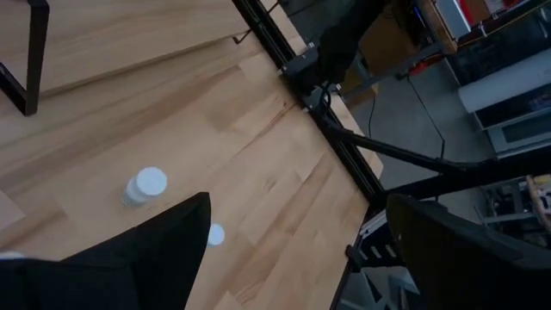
Q1. Move the end effector until it points at the white cap at pixel (217, 235) — how far in each direction, sideways and vertical? [cm] Roughly is fine. Number only. Count right and down as positive.
A1. (-9, +15)

Q2. remaining TCP advance to the white cap at pixel (217, 235)? [cm] Roughly is fine. Number only.
A2. 20

Q3. In gripper-forward terms, how far away is the white bottle at pixel (146, 186) from the tips? [cm] Roughly is fine. Number only.
A3. 18

